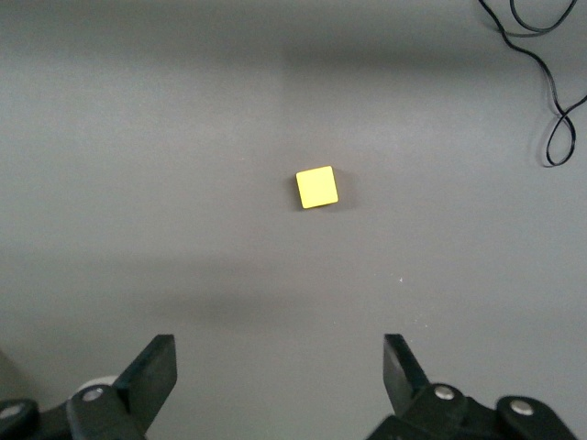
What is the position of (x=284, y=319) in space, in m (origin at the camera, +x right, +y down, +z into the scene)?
(-0.018, 0.160, 0.579)

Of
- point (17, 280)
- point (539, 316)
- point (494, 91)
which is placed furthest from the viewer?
point (17, 280)

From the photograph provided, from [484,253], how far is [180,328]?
504 millimetres

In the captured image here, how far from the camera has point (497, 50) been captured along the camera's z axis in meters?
0.499

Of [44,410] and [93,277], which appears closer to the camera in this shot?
[93,277]

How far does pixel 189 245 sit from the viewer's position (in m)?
0.569

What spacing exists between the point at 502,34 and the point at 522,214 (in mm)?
260

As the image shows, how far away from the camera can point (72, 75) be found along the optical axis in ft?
1.766

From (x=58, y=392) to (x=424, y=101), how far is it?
0.783m

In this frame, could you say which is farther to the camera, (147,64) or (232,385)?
(232,385)

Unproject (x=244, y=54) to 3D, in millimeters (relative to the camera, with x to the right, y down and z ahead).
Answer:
(-76, -246, 519)

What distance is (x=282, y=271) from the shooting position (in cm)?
56.7

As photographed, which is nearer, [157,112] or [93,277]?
[157,112]

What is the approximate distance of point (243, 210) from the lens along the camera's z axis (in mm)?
555

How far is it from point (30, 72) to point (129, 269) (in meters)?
0.338

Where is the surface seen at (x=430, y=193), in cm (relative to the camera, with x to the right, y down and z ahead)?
(20.3, -4.2, 53.4)

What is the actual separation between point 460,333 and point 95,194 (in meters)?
0.626

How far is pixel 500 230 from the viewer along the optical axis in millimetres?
536

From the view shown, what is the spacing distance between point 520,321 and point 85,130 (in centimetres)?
74.7

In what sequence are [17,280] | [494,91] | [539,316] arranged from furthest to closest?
[17,280], [539,316], [494,91]

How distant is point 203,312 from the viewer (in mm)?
585

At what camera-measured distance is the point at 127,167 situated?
0.555 meters

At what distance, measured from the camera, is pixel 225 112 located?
21.01 inches
